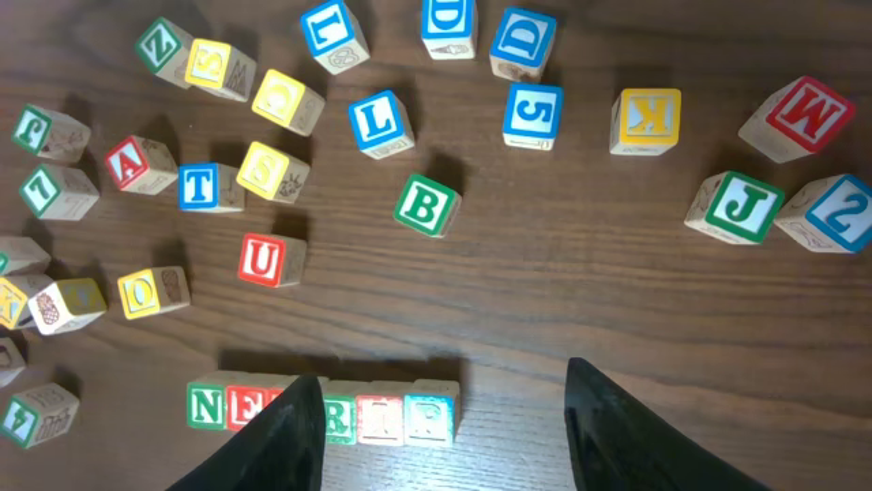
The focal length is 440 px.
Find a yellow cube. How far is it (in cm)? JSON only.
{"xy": [274, 172], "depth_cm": 28.4}
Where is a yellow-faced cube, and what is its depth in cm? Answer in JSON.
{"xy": [289, 102], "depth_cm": 28.2}
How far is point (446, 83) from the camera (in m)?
0.292
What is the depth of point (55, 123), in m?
0.323
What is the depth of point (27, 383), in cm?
36.2
